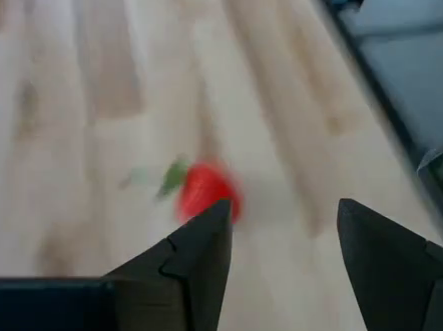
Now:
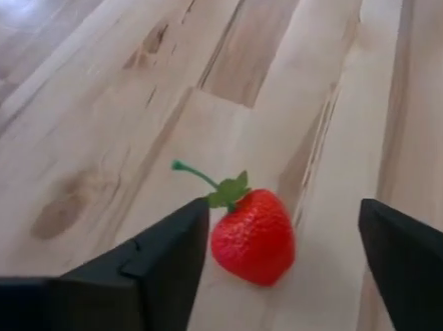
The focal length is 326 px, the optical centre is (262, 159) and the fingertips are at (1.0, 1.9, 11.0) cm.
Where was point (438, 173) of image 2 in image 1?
[300, 85]
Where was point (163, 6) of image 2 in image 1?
[9, 69]
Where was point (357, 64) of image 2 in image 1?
[202, 34]
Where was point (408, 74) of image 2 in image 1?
[243, 22]
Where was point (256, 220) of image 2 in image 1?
[206, 184]
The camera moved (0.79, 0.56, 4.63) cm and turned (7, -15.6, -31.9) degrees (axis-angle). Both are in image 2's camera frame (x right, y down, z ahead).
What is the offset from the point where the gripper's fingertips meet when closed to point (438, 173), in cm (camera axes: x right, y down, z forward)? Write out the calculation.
Match in image 1: (300, 85)
Lens distortion: small
Without the rotation = (300, 85) rotated by (-7, 15.6, 31.9) degrees = (415, 178)
Parallax in x = 415 − 438 = -23 px
Pixels from centre = 415 − 262 = 153 px
Depth = (focal length × move right − pixels from centre × move ahead) ÷ parallax = (326 × 0.79 − 153 × 4.63) ÷ (-23) = (257.54 − 708.39) ÷ (-23) = -450.85 ÷ (-23) = 19.6 cm
Right of the camera = (x − centre x) × depth ÷ focal length = (438 − 262) × 19.6 ÷ 326 = 10.6 cm
Down from the camera = (y − centre y) × depth ÷ focal length = (173 − 159) × 19.6 ÷ 326 = 0.8 cm
From the fingertips = (right, down, depth) − fingertips = (10.6, 0.8, 19.6) − (1.0, 1.9, 11.0) = (9.6, -1.1, 8.6) cm
Would closing now pinch that exact spot? no
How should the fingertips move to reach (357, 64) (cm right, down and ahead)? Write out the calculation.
Match in image 1: (202, 34)
Lens distortion: small
Without the rotation = (202, 34) rotated by (-7, 15.6, 31.9) degrees = (350, 86)
Parallax in y = 86 − 64 = 22 px
Pixels from centre = 86 − 159 = -73 px
Depth = (focal length × move down − pixels from centre × move ahead) ÷ parallax = (326 × 0.56 − (-73) × 4.63) ÷ 22 = (182.56 − (-337.99)) ÷ 22 = 520.55 ÷ 22 = 23.7 cm
Right of the camera = (x − centre x) × depth ÷ focal length = (357 − 262) × 23.7 ÷ 326 = 6.9 cm
Down from the camera = (y − centre y) × depth ÷ focal length = (64 − 159) × 23.7 ÷ 326 = -6.9 cm
From the fingertips = (right, down, depth) − fingertips = (6.9, -6.9, 23.7) − (1.0, 1.9, 11.0) = (5.9, -8.8, 12.7) cm
Would closing now pinch that exact spot? no
